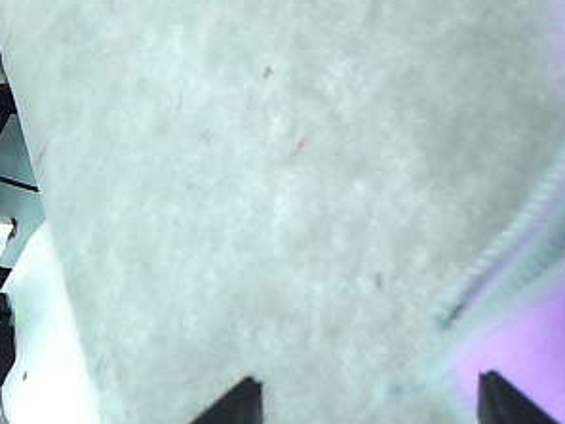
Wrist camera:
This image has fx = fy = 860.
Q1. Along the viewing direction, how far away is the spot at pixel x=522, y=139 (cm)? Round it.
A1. 21cm.

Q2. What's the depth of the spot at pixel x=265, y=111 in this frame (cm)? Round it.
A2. 31cm.

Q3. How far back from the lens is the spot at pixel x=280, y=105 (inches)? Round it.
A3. 12in.

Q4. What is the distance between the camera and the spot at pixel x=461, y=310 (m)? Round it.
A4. 0.21m.

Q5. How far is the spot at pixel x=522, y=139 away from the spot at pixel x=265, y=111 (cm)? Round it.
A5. 12cm.

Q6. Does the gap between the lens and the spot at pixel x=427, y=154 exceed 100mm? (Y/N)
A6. Y.

